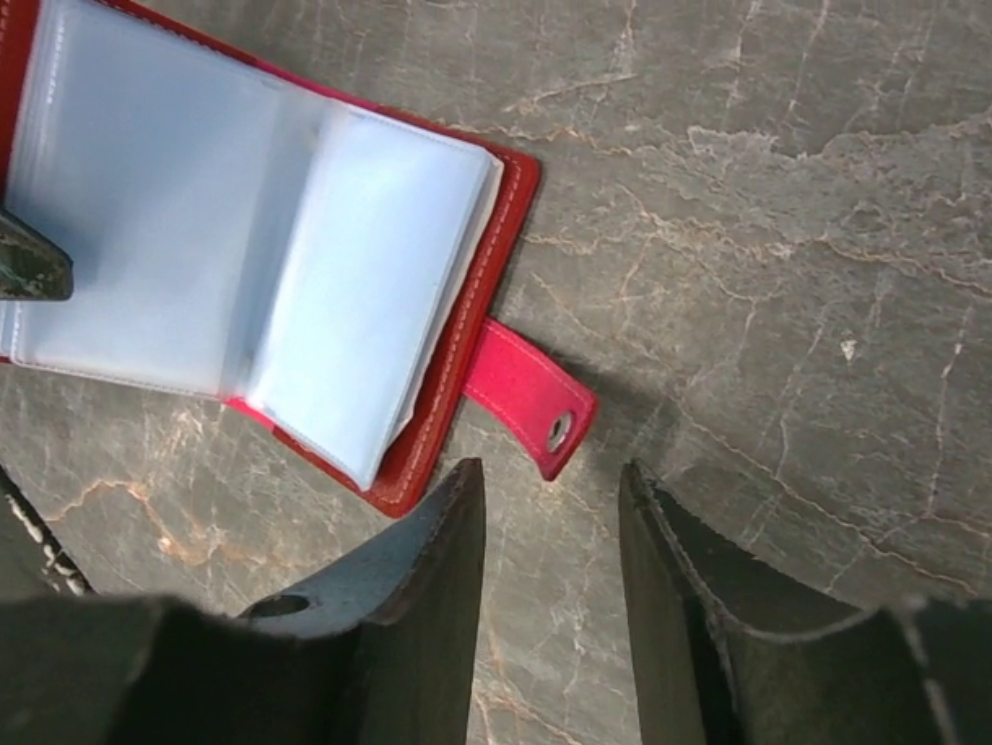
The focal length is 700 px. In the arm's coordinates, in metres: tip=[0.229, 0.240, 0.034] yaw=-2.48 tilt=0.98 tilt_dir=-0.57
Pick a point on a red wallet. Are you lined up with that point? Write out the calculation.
Red wallet: pixel (488, 366)
Going straight down, the gripper lands at: (600, 461)
Error right in the image: about -0.030 m
Error up in the image: about 0.023 m
Image right, in the arm's axes = (cos(yaw), sin(yaw)) = (cos(-2.48), sin(-2.48)) = (-0.789, -0.614)
Image up, in the arm's axes = (-sin(yaw), cos(yaw)) = (0.614, -0.789)
Move = error right * image right + error up * image up = -0.030 * (-0.789, -0.614) + 0.023 * (0.614, -0.789) = (0.038, 0.000) m
Target = tip + move = (0.229, 0.240) + (0.038, 0.000) = (0.267, 0.240) m
Distance to move = sqrt(0.038^2 + 0.000^2) = 0.038 m
Lined up (within 0.02 m)? 0.038 >= 0.02, so no
